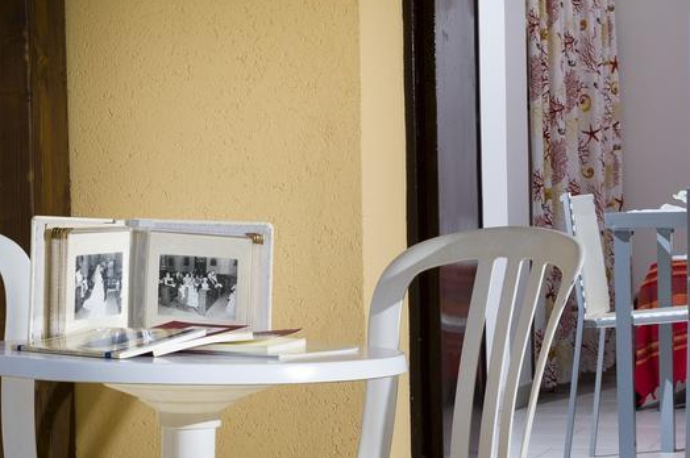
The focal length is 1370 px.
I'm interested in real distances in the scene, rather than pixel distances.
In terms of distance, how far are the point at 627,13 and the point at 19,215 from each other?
4.87 m

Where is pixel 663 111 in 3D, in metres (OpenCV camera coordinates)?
(1.56, -0.58, 6.68)

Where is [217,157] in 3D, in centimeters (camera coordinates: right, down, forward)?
(-22, -13, 244)

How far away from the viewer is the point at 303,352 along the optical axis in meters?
1.75

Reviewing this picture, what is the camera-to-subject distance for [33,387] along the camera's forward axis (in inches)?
88.9

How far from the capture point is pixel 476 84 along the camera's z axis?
280 cm

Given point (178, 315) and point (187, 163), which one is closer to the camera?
point (178, 315)

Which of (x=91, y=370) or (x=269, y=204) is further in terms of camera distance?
(x=269, y=204)

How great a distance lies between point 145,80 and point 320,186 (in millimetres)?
383

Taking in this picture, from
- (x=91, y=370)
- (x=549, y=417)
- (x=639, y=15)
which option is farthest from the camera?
(x=639, y=15)

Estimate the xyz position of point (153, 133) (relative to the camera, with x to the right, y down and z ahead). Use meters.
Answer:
(-0.34, -0.17, 2.48)

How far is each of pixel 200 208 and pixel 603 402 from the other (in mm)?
3465

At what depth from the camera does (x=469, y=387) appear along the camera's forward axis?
1984mm

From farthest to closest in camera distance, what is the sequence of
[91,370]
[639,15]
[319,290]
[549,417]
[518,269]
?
[639,15] → [549,417] → [319,290] → [518,269] → [91,370]

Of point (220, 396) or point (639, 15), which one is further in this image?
point (639, 15)

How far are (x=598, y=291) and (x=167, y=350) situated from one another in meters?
2.81

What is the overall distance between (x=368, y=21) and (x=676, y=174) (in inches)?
180

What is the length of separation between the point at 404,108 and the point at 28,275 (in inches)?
29.0

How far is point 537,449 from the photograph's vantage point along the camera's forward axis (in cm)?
443

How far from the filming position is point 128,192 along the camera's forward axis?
249cm

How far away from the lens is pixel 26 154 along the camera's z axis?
7.93 feet

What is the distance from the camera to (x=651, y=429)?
4916 millimetres

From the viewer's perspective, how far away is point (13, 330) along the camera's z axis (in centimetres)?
217
